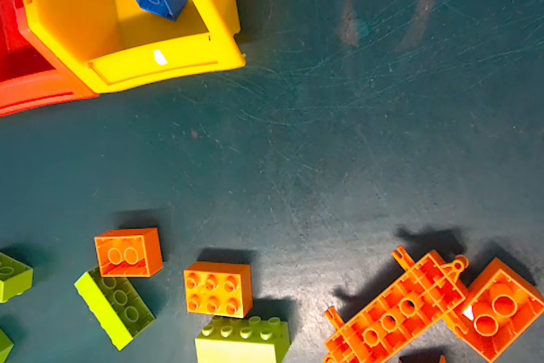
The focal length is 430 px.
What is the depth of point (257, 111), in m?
0.314
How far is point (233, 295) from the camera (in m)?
0.321
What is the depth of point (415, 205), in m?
0.287
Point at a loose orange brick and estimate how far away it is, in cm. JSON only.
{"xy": [217, 288], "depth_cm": 32.5}
